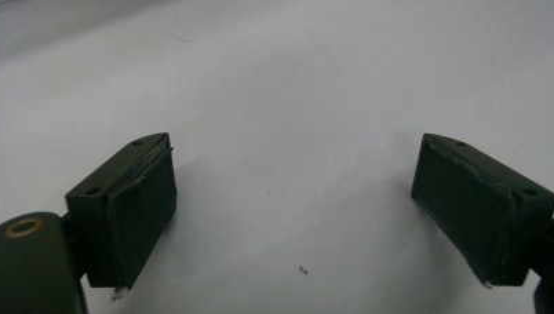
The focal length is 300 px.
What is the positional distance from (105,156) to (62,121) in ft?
0.08

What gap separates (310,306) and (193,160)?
63 millimetres

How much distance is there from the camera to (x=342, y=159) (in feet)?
0.36

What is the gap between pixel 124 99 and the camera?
0.393 ft

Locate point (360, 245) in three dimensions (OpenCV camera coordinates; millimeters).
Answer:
(27, 29, 98)

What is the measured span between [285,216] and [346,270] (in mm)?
26

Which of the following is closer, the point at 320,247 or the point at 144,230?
the point at 144,230

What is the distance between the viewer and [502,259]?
0.202ft

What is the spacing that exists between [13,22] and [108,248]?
0.14m

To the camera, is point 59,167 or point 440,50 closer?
point 59,167

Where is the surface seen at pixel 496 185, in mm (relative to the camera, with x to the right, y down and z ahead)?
(45, 6, 62)

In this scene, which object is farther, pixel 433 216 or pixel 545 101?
pixel 545 101

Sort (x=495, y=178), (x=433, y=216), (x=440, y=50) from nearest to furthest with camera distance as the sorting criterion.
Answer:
1. (x=495, y=178)
2. (x=433, y=216)
3. (x=440, y=50)

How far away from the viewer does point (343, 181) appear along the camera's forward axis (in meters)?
0.11

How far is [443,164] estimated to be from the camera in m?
0.08

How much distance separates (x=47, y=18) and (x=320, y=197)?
0.488 ft

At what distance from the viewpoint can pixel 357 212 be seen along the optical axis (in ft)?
0.34

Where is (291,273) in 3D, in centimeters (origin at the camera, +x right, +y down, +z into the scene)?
(0.5, 3.7, 9.4)

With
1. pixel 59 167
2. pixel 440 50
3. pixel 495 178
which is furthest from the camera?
pixel 440 50

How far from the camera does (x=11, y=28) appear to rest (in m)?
0.13

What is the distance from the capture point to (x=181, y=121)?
116 mm

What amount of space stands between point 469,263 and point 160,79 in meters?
0.12

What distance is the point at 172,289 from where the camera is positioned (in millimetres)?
91
